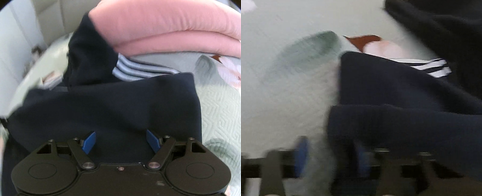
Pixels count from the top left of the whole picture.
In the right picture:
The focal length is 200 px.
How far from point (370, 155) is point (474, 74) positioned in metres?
0.29

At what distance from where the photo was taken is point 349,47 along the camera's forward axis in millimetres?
301

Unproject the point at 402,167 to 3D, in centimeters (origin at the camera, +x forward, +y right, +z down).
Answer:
(8.8, 2.0, 3.2)

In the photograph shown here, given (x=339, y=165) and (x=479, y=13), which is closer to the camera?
(x=339, y=165)

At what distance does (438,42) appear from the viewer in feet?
1.16

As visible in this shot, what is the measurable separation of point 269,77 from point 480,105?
0.835 feet

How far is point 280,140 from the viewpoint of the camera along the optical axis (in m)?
0.18

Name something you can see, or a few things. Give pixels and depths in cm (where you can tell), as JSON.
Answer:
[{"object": "dark navy garment", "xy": [413, 96]}, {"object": "pale green floral bedspread", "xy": [252, 50], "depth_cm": 24.1}]

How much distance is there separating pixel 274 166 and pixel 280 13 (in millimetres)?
321

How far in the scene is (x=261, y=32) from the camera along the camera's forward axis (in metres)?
0.27

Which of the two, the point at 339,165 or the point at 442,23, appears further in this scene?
the point at 442,23

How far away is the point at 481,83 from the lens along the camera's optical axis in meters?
0.30

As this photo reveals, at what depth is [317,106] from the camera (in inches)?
8.55

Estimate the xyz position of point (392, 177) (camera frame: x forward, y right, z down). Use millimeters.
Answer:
(77, 14, 32)

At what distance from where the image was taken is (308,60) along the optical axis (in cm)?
25.8

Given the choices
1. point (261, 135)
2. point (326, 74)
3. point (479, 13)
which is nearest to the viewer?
point (261, 135)

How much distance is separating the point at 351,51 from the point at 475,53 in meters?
0.23

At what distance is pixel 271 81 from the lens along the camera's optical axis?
0.719ft
